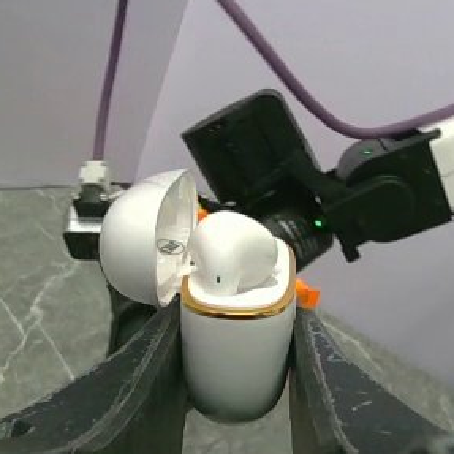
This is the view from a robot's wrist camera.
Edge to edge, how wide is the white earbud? About 1.7 centimetres.
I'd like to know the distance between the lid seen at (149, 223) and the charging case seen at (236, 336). The distance is about 2.9 centimetres.
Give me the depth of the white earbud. 11.7 centimetres from the camera.
